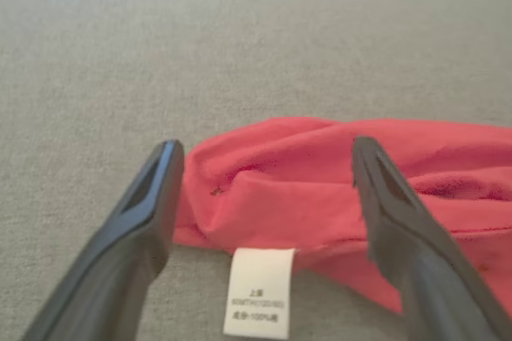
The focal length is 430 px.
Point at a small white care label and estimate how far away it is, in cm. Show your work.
Pixel: (259, 304)
Edges: (227, 291), (289, 295)
Size in the image = √((289 - 227)² + (295 - 291)²) = 62 px
Real size ≈ 2.3 cm
Distance from the camera = focal length × real size / size in the image = 430 × 2.3 / 62 = 16.0 cm
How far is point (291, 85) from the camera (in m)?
0.263
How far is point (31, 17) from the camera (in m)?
0.294
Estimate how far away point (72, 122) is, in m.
0.224
